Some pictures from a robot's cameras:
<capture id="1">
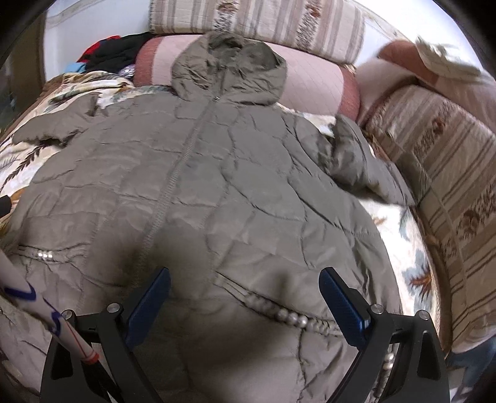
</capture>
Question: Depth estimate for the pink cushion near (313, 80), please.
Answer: around 464mm

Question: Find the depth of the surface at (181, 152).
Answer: around 243mm

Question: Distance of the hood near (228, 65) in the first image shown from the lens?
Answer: around 399mm

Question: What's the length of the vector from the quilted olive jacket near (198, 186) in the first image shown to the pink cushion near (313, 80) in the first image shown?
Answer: around 532mm

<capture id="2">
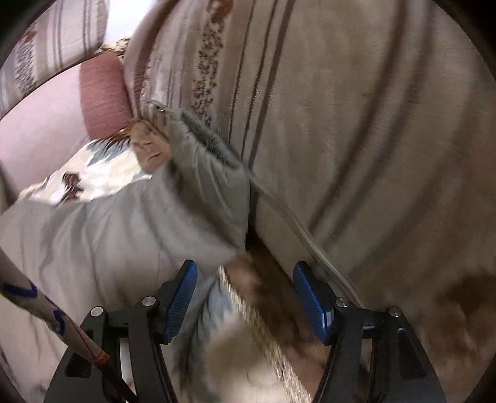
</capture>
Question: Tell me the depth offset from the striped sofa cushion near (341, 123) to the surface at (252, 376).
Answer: around 27mm

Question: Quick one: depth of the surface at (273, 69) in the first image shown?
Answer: around 398mm

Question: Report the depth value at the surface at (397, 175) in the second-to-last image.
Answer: around 353mm

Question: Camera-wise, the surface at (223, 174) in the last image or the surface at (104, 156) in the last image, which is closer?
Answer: the surface at (223, 174) in the last image

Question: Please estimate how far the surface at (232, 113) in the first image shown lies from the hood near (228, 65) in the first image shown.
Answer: around 210mm

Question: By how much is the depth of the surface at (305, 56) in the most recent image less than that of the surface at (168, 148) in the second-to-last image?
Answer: 184mm

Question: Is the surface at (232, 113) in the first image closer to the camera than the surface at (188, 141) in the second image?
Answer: no

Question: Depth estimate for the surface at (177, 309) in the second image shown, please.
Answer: around 74mm

